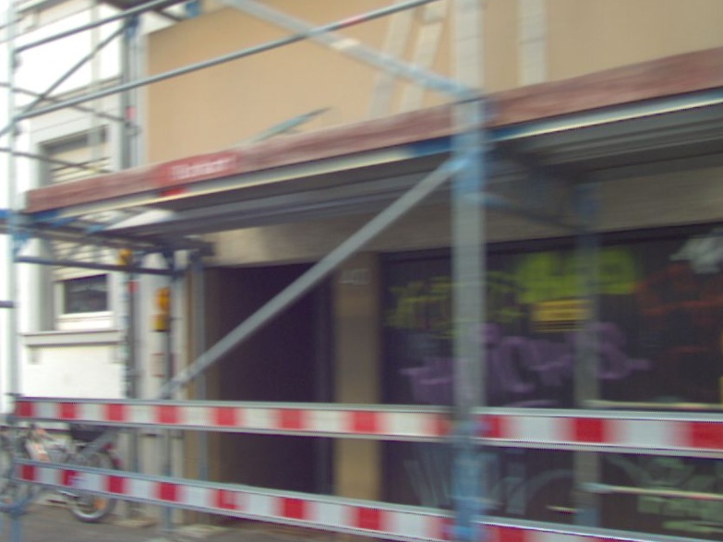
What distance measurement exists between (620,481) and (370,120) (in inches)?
118

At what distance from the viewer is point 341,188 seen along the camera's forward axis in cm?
515

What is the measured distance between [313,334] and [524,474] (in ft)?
9.77

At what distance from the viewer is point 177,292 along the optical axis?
7698 mm

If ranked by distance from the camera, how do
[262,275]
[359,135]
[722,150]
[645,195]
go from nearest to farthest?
[359,135], [722,150], [645,195], [262,275]

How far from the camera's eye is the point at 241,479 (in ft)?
24.9

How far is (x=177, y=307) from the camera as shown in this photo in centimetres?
748

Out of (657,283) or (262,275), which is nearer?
(657,283)

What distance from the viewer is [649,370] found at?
588 centimetres

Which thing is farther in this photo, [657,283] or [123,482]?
[123,482]

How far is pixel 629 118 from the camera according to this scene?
4.07m

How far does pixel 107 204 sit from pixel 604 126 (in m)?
2.72

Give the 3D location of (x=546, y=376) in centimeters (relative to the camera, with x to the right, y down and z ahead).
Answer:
(116, 67, 624)

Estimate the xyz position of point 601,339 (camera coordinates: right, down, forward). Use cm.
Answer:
(144, 42, 603)

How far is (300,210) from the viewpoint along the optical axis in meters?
5.89

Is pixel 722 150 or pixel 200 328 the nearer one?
pixel 722 150

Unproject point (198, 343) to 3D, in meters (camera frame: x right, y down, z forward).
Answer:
(-1.32, 0.57, 7.43)

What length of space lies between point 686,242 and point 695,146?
1166 millimetres

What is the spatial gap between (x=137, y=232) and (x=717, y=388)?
149 inches

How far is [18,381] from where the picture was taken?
5.48 m

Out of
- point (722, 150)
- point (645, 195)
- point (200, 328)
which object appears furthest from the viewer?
point (200, 328)

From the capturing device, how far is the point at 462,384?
6468 millimetres

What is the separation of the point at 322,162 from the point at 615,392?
2569mm
